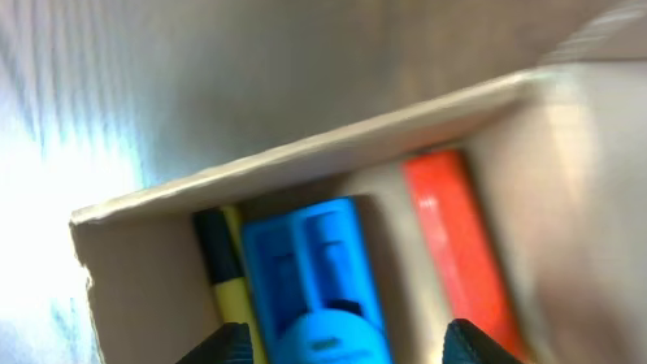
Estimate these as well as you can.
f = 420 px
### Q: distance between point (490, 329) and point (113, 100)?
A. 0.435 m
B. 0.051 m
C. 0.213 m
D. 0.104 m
C.

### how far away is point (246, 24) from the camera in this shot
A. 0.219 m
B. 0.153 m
A.

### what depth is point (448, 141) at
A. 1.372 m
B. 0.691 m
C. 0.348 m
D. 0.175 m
D.

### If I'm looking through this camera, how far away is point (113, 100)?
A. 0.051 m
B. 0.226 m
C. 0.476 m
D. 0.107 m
B.

